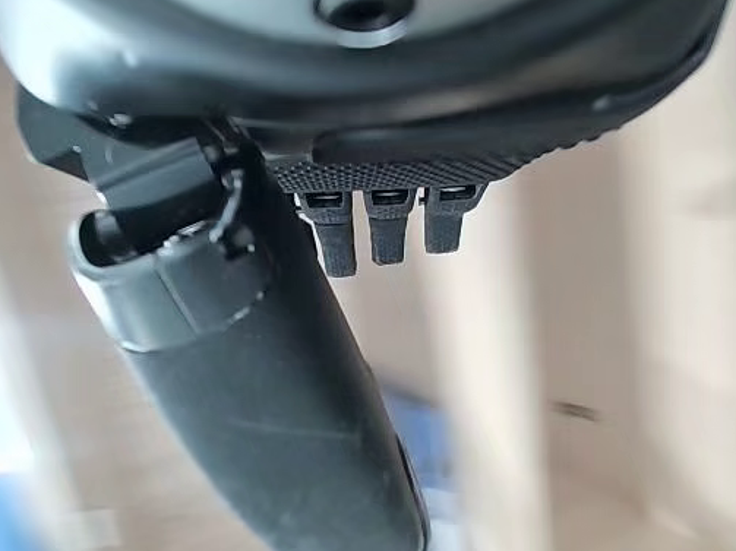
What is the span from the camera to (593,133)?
0.067 meters

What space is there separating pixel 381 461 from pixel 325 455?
1.1 cm

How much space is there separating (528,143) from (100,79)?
56 millimetres

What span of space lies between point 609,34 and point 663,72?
0.041 ft

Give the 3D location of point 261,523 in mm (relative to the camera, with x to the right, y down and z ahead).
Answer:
(-17, 40, 68)

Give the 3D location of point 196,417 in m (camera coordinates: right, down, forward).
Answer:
(-0.024, 0.020, 0.059)

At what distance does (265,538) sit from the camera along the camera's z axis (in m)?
0.069

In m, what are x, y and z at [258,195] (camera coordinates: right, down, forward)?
(-0.014, -0.010, 0.056)

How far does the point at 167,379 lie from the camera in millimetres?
56

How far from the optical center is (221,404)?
0.192ft

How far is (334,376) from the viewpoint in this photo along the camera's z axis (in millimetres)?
64

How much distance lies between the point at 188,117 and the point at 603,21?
4.8cm

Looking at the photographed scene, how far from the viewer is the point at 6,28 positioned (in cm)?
4.6

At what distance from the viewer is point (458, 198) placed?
0.126 m

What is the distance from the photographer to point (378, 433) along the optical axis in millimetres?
72

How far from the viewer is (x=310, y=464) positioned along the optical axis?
65 mm

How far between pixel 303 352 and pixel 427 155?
34 millimetres

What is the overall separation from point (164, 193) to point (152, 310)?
15mm
